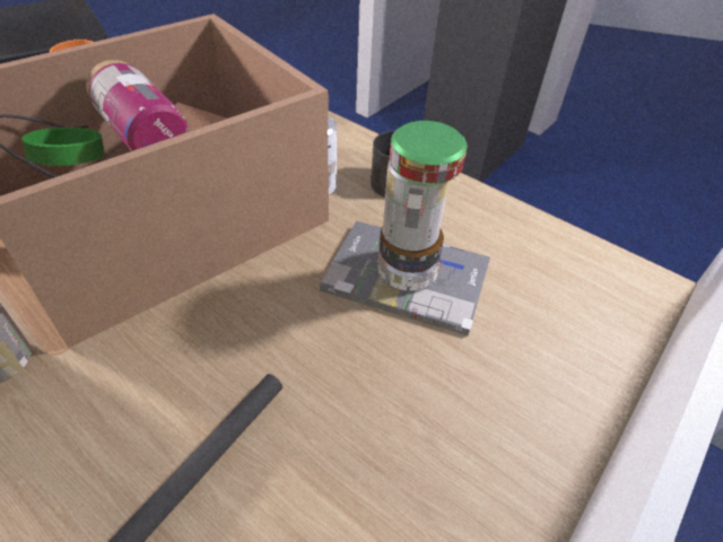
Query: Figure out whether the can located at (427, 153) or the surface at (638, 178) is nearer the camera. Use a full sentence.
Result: Of the surface at (638, 178) and the can located at (427, 153), the one in front from the camera's view is the can located at (427, 153).
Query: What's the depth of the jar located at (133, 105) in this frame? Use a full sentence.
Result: In this image, the depth of the jar located at (133, 105) is roughly 25.8 inches.
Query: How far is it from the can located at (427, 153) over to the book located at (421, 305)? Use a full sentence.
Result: The Euclidean distance from the can located at (427, 153) to the book located at (421, 305) measures 8.6 inches.
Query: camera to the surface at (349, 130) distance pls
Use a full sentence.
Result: In this image, the depth of the surface at (349, 130) is roughly 40.2 inches.
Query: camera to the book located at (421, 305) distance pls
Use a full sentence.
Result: The camera sees the book located at (421, 305) at a depth of 27.7 inches.
